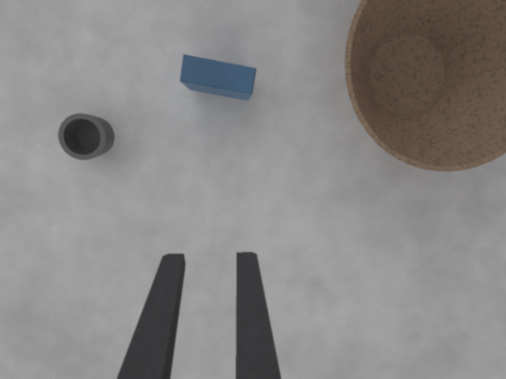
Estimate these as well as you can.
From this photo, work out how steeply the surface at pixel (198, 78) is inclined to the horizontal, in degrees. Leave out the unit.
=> 1
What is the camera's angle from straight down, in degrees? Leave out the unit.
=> 10
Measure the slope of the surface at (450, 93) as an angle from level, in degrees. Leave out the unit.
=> 61
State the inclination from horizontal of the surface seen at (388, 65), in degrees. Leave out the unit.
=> 0
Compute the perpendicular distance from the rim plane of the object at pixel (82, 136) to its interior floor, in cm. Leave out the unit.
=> 2.2
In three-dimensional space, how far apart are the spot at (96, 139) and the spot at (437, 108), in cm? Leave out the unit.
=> 27.6
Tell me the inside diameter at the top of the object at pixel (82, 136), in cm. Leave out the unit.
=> 2.7
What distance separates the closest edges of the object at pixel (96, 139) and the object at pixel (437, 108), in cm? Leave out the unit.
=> 17.6
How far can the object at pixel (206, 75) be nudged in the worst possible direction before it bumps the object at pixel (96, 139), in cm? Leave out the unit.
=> 6.9
